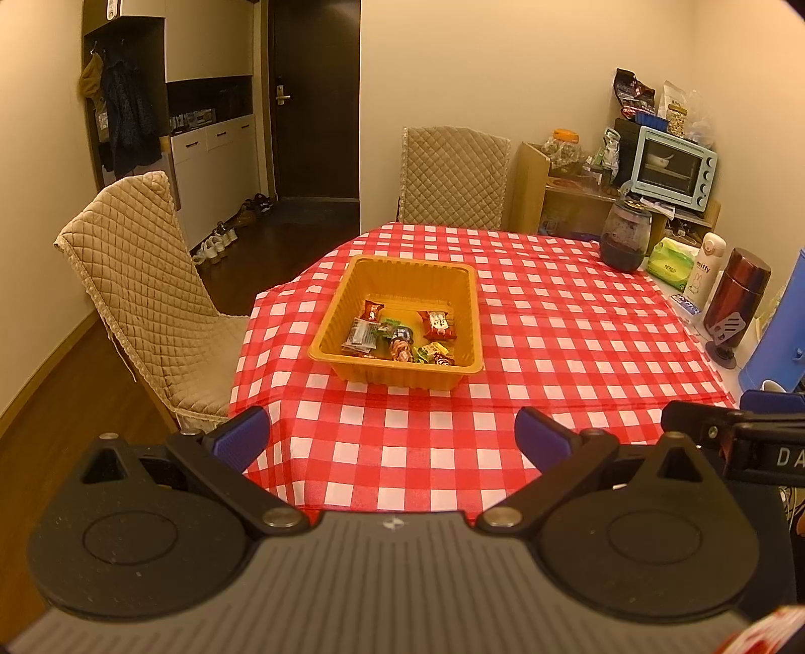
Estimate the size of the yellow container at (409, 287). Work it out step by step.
True span ≈ 21.6 cm
Edge pixels: (325, 315), (479, 329)
Apparent span = √((479 - 325)² + (329 - 315)²) = 155 px
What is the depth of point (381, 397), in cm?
48.9
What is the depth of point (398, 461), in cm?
40.9
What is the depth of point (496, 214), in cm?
149.6
